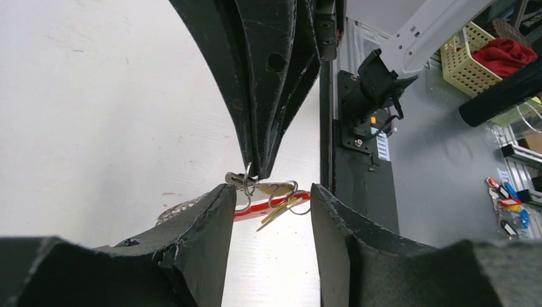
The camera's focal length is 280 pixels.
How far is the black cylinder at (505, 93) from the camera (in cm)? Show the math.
Physical size ~ 6.6 cm
Endpoints: (498, 82), (513, 107)
Size in the image = sqrt((513 - 498)**2 + (107 - 82)**2) = 29 px
Depth = focal length * physical size / size in the image = 280 * 6.6 / 29 = 63.7 cm
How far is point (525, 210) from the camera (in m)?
0.660
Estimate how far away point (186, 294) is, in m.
0.071
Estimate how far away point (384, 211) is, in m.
0.502
